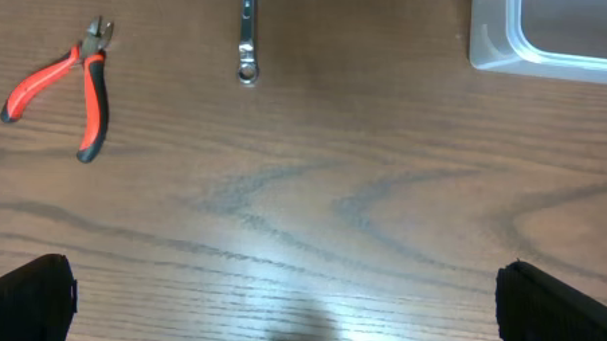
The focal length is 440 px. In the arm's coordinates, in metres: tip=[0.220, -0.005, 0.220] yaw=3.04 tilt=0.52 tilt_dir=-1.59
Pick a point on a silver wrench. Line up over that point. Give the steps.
Silver wrench: pixel (249, 69)
Spot straight below the gripper: (299, 192)
Error right in the image ≈ -0.038 m
Error up in the image ≈ 0.092 m
Image right, in the arm's axes = (cos(yaw), sin(yaw)) = (cos(3.04), sin(3.04)) = (-0.995, 0.101)
Image up, in the arm's axes = (-sin(yaw), cos(yaw)) = (-0.101, -0.995)
Move = error right × image right + error up × image up = -0.038 × (-0.995, 0.101) + 0.092 × (-0.101, -0.995) = (0.029, -0.095) m
New position = tip + move = (0.220, -0.005) + (0.029, -0.095) = (0.249, -0.100) m
Length of the move = √(0.029² + (-0.095)²) = 0.099 m
Already lined up (within 0.02 m)? 0.099 ≥ 0.02, so no
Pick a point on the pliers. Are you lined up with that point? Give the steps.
Pliers: pixel (85, 54)
Spot straight below the gripper: (299, 192)
Error right in the image ≈ -0.166 m
Error up in the image ≈ 0.104 m
Image right, in the arm's axes = (cos(yaw), sin(yaw)) = (cos(3.04), sin(3.04)) = (-0.995, 0.101)
Image up, in the arm's axes = (-sin(yaw), cos(yaw)) = (-0.101, -0.995)
Move = error right × image right + error up × image up = -0.166 × (-0.995, 0.101) + 0.104 × (-0.101, -0.995) = (0.155, -0.120) m
New position = tip + move = (0.220, -0.005) + (0.155, -0.120) = (0.375, -0.125) m
Length of the move = √(0.155² + (-0.120)²) = 0.196 m
Lined up (within 0.02 m)? 0.196 ≥ 0.02, so no
